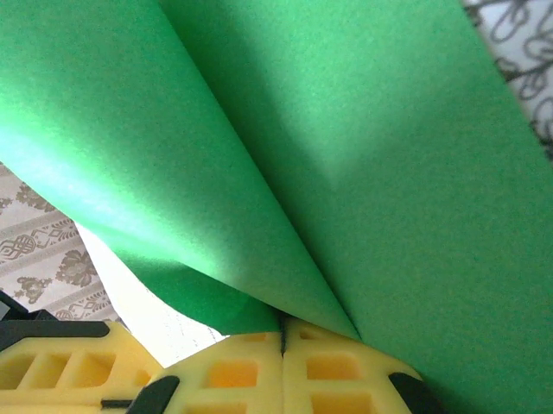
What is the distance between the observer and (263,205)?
0.204ft

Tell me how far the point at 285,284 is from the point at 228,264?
0.01 meters

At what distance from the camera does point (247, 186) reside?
60mm

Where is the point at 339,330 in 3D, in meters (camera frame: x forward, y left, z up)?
(0.071, -0.013, -0.026)

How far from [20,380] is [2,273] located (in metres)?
0.55

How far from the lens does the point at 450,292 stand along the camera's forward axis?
0.169 ft

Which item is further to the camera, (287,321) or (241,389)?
(287,321)

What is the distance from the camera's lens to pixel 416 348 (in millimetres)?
61

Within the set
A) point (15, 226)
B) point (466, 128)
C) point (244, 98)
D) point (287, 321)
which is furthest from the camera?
point (15, 226)

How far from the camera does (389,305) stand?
62 millimetres

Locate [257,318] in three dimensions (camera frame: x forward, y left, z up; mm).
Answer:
(77, 5, -26)

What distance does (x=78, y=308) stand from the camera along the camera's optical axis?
58.4cm

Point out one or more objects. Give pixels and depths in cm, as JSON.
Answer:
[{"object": "paper", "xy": [363, 147], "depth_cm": 5.2}]

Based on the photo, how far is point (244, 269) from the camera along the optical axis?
62 millimetres

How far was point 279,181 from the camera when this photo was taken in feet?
0.22

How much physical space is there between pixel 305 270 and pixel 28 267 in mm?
627

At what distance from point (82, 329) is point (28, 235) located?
541mm
